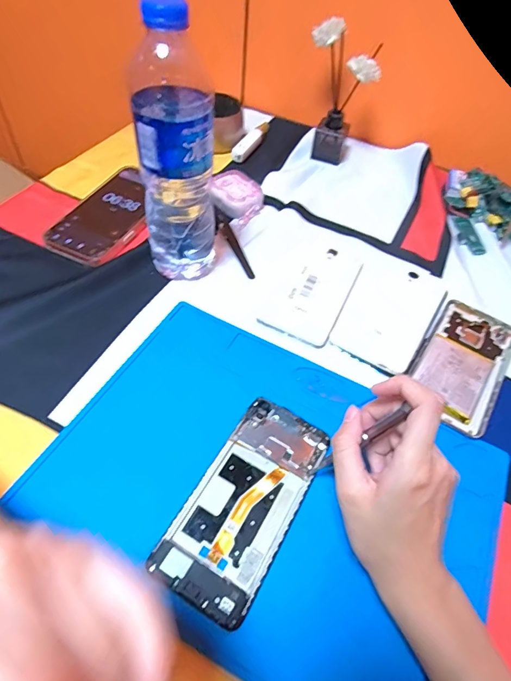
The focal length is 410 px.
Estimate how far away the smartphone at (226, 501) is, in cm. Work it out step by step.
Opposite edges: (307, 421), (188, 603)
True size parallel to the image plane ≈ 15.7 cm
Size in pixels = sqrt((307 - 188)^2 + (603 - 421)^2) = 217 px
Depth = focal length * true size / size in pixels = 410 * 15.7 / 217 = 29.7 cm
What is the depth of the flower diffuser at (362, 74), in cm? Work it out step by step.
Opposite edges: (338, 16), (338, 164)
True size parallel to the image plane ≈ 20.0 cm
Size in pixels = 164 - 16 = 148 px
Depth = focal length * true size / size in pixels = 410 * 20.0 / 148 = 55.4 cm
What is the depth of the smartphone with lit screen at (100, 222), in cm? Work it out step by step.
Opposite edges: (47, 249), (138, 171)
True size parallel to the image plane ≈ 13.9 cm
Size in pixels = sqrt((138 - 47)^2 + (249 - 171)^2) = 120 px
Depth = focal length * true size / size in pixels = 410 * 13.9 / 120 = 47.5 cm
